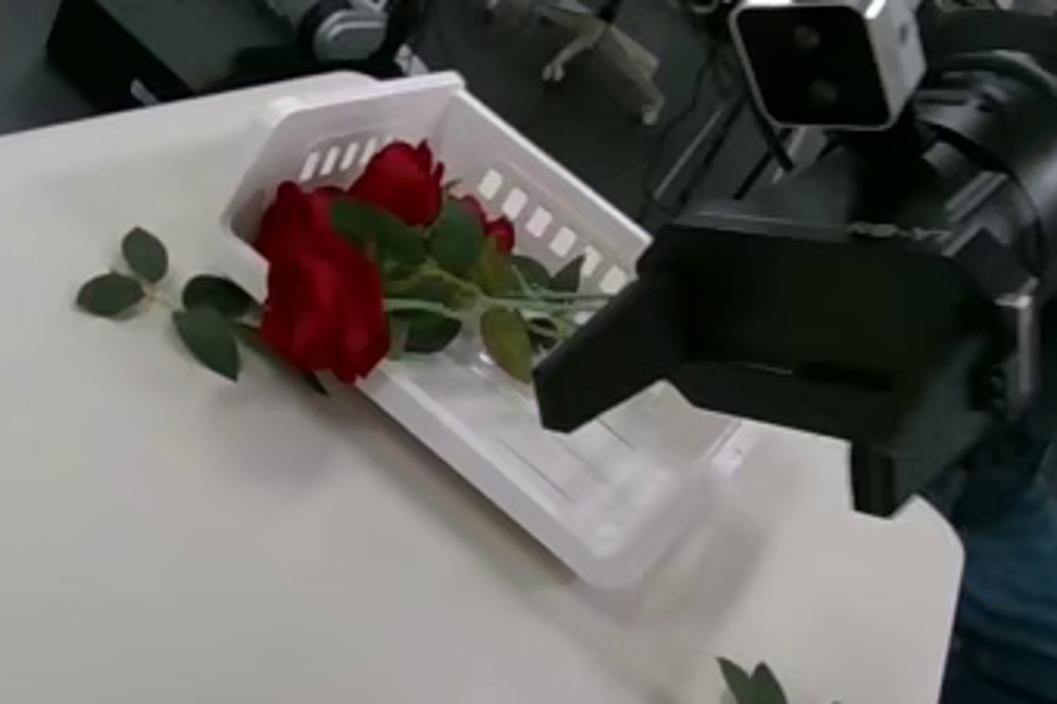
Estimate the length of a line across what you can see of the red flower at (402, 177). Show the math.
Physical size ≈ 5.1 cm
Edge pixels: (371, 162), (442, 196)
Apparent size = √((442 − 371)² + (196 − 162)²) = 79 px
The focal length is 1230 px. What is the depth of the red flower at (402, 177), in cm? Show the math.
Distance = focal length × physical size ÷ apparent size = 1230 × 5.1 ÷ 79 = 79.4 cm
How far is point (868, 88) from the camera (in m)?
0.323
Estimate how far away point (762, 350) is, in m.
0.371
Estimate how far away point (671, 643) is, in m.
0.758
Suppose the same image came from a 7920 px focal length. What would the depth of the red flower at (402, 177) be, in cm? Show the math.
Distance = focal length × physical size ÷ apparent size = 7920 × 5.1 ÷ 79 = 511.3 cm
